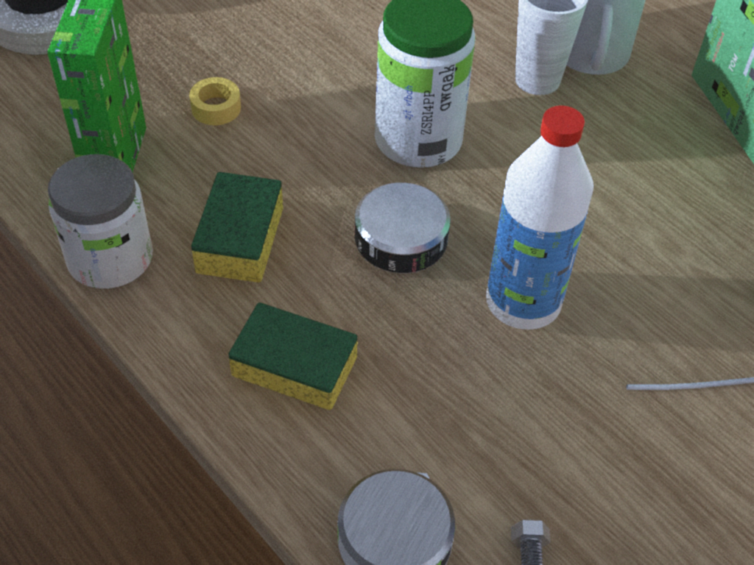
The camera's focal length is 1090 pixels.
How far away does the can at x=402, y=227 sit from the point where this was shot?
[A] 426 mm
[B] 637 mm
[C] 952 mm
[C]
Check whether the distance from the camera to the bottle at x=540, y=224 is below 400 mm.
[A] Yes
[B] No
[B]
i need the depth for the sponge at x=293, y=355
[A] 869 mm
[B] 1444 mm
[A]
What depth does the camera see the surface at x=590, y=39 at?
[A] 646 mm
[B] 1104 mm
[B]
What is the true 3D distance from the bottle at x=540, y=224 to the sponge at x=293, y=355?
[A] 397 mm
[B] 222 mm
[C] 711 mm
[B]
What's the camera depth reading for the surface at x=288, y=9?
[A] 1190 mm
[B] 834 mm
[A]
